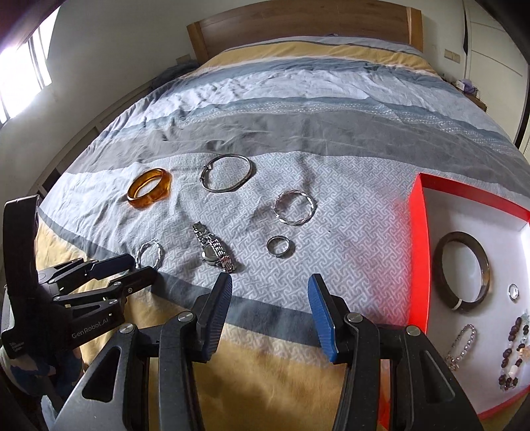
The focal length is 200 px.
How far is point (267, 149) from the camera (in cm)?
26.2
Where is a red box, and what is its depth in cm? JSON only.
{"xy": [418, 251], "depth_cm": 12.4}
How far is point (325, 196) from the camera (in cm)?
19.7
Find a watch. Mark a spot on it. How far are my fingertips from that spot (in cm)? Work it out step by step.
Where the fingertips would meet: pixel (271, 282), depth ≈ 12.9 cm
Watch: pixel (213, 251), depth ≈ 18.5 cm
Forward = object depth - fingertip depth = 18.5 - 12.9 = 5.6 cm
Right of the fingertips ≈ -5.3 cm
Down from the fingertips ≈ -1.2 cm
Distance = sqrt(forward^2 + right^2 + down^2) = sqrt(5.6^2 + (-5.3)^2 + (-1.2)^2) = 7.8 cm
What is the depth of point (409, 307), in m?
0.116
